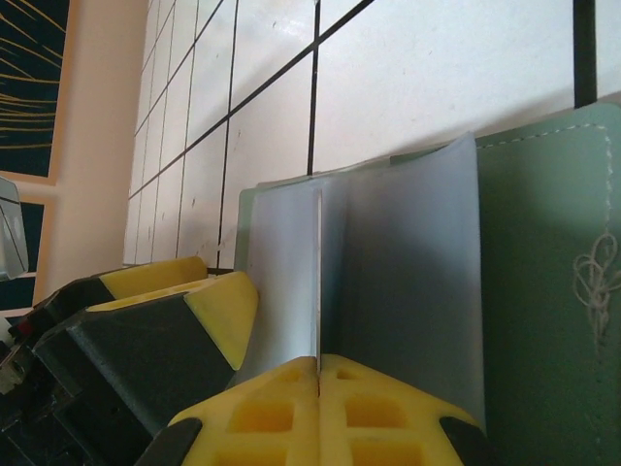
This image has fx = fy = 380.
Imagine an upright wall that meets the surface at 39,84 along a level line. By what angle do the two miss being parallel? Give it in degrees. 4
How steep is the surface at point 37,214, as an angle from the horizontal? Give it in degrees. 85
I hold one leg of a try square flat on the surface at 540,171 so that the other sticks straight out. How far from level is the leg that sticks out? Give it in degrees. 90
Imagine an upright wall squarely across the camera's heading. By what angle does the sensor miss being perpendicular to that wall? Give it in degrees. 57
